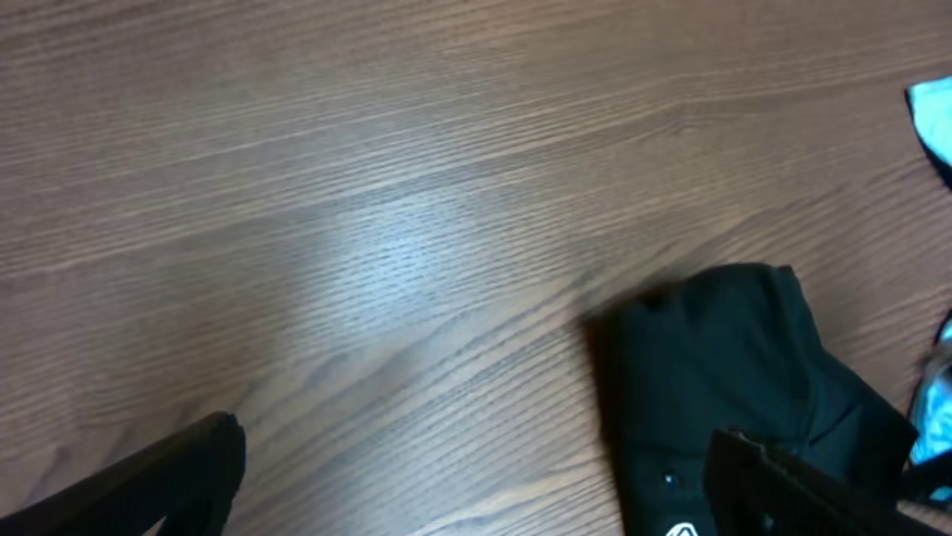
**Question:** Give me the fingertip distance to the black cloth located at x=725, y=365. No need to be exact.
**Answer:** 28 centimeters away.

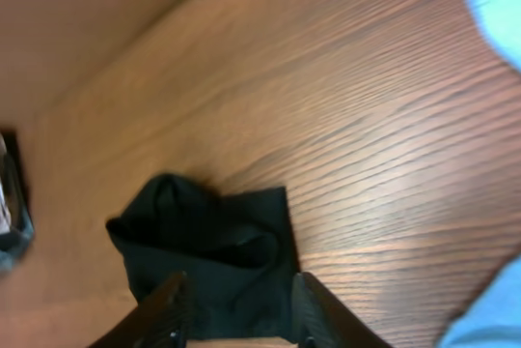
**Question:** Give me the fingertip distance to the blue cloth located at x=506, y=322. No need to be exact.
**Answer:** 28 centimeters away.

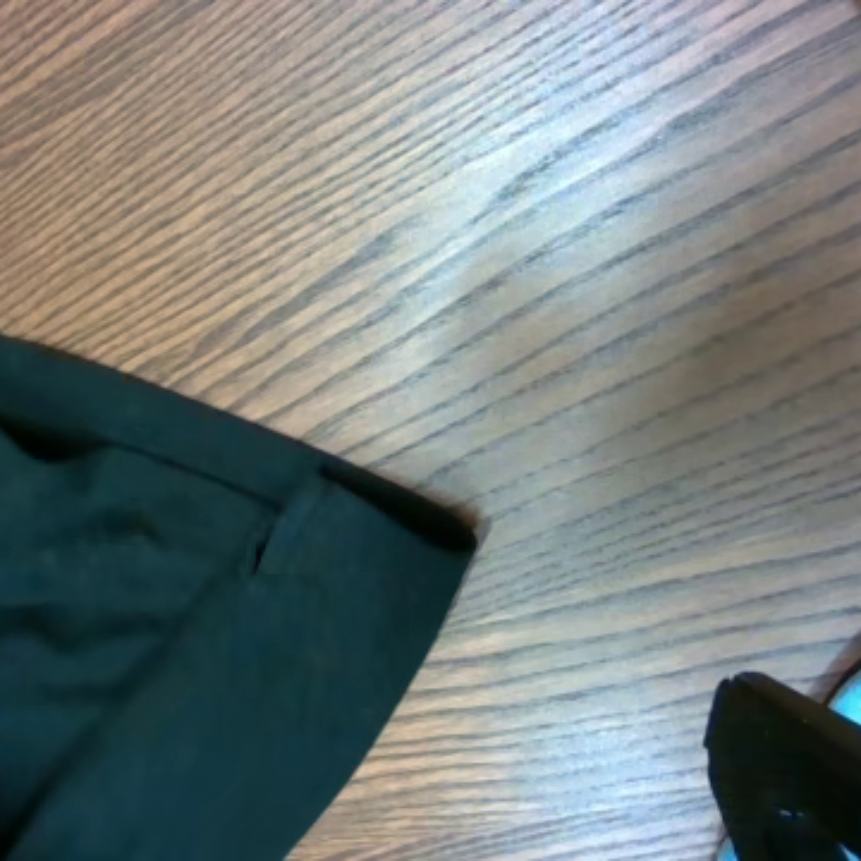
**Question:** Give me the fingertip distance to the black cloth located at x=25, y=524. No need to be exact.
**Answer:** 23 centimeters away.

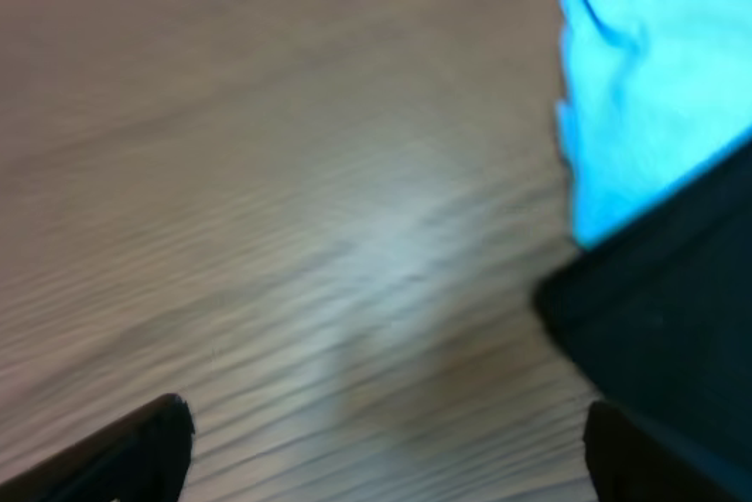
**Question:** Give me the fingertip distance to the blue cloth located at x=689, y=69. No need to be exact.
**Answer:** 18 centimeters away.

